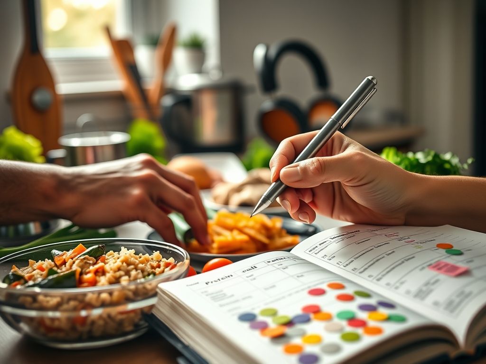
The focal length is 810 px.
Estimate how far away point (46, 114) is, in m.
1.598
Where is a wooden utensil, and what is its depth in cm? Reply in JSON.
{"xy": [130, 77], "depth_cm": 190.0}
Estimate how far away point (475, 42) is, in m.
2.432
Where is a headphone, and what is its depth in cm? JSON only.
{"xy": [285, 108], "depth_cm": 175.0}
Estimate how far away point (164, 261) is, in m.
0.904
